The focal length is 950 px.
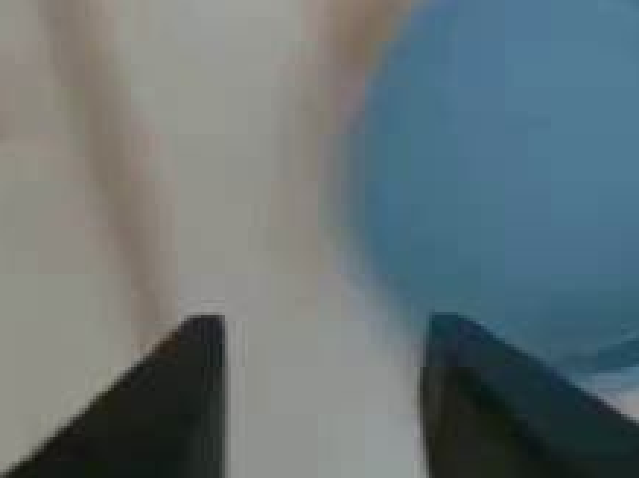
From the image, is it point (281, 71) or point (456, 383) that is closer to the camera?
point (456, 383)

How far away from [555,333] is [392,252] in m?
0.034

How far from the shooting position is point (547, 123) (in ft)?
0.549

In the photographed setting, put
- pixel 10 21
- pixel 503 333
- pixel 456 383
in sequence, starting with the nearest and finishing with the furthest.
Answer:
pixel 456 383 → pixel 10 21 → pixel 503 333

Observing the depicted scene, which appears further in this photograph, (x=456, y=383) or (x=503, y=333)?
(x=503, y=333)

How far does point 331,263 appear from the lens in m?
0.172

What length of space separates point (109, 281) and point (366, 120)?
0.054m

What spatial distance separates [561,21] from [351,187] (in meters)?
0.045

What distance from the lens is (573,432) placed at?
3.11 inches

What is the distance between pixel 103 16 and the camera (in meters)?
0.157

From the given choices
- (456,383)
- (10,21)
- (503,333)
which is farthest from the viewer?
(503,333)

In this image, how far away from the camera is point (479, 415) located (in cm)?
9.1

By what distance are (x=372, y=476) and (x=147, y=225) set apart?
6.5cm

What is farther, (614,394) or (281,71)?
(614,394)

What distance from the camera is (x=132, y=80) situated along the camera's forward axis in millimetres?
161

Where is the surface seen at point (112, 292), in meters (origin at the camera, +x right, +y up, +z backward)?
(-0.038, -0.010, -0.171)

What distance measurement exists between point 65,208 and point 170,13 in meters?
0.039

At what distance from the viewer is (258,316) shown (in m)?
0.175

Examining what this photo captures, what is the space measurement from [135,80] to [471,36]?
0.058 metres

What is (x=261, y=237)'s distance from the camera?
0.558 ft

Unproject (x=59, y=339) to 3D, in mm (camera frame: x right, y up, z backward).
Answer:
(-48, -19, -173)

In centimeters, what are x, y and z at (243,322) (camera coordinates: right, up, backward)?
(-1.4, -1.5, -17.5)

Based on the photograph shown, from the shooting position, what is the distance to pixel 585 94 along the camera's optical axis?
16.7 centimetres
